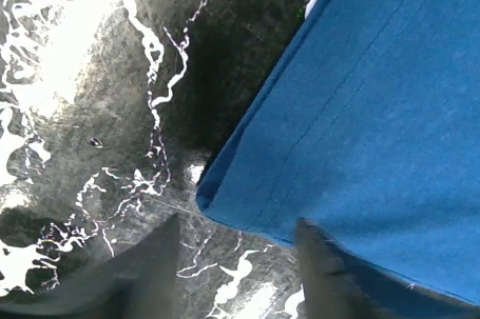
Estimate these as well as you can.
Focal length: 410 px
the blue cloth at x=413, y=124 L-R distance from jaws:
Right 0.062 m.
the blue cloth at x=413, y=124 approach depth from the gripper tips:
0.027 m.
